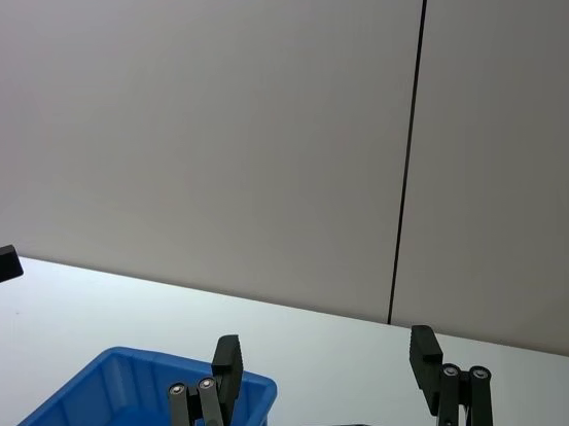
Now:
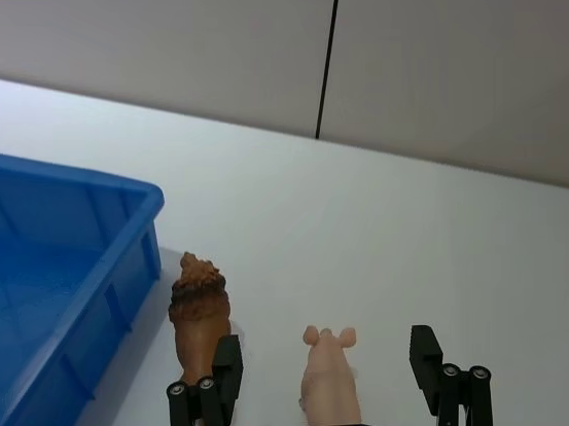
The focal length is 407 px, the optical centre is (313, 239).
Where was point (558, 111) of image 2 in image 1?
out of view
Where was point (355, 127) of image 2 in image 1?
[422, 312]
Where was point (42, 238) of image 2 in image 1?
hidden
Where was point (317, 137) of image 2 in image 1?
[389, 322]
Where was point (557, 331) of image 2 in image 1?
out of view
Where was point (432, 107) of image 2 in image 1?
[487, 296]
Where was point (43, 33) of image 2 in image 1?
[183, 248]
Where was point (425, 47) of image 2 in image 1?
[474, 252]
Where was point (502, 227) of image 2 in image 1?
out of view
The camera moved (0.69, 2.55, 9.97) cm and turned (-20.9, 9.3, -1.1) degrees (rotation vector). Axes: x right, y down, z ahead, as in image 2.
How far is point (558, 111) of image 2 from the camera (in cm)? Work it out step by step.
Same point in image 1: out of view, so can't triangulate
Depth by eye ≈ 42.5 cm
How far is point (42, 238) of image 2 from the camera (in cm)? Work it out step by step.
Same point in image 1: hidden, so can't triangulate
Depth by eye ≈ 31.0 cm
